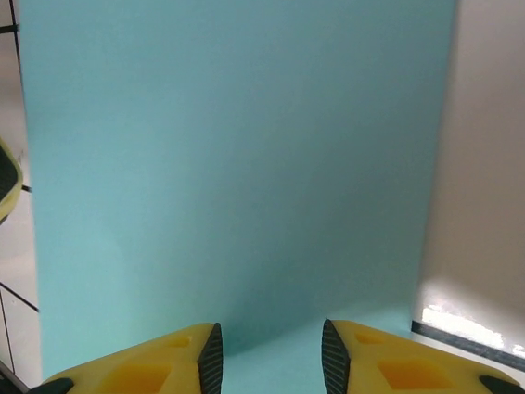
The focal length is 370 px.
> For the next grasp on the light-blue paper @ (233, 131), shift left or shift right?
left
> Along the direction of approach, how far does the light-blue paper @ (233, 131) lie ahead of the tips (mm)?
68
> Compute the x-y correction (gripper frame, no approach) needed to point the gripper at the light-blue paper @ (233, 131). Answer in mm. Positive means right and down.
[-14, -36]
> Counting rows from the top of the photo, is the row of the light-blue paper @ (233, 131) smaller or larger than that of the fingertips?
smaller
